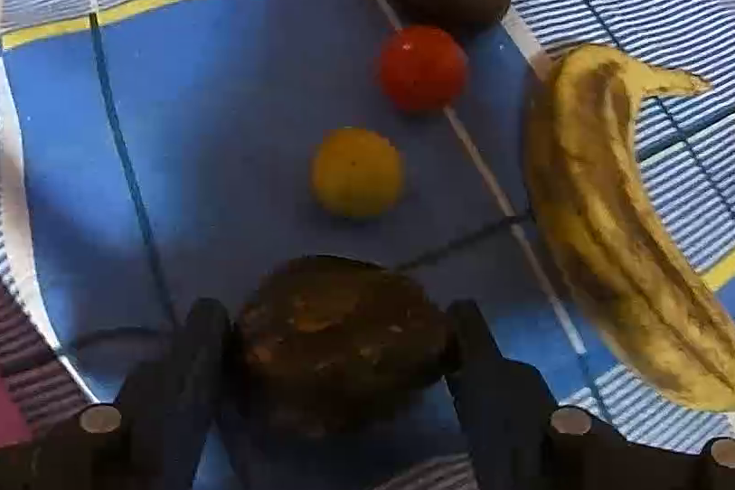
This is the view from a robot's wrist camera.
For someone behind the camera facing the same way, is the spotted banana on their left-hand side?

No

In top-left-origin pixel coordinates, would checking whether the y of the spotted banana exceeds the y of the red tomato at <420, 69> return true?

Yes

Suppose someone mistakenly exchanged the positions of the spotted banana and the red tomato at <420, 69>. Would the spotted banana end up on the right or left of the red tomato at <420, 69> from this camera's view?

Left

If the red tomato at <420, 69> were moved to exactly where the dark brown avocado is, would it look bigger in the photo?

Yes

Scanning upward from the bottom edge of the image, which of the red tomato at <420, 69> or the spotted banana do you hit last?

The red tomato

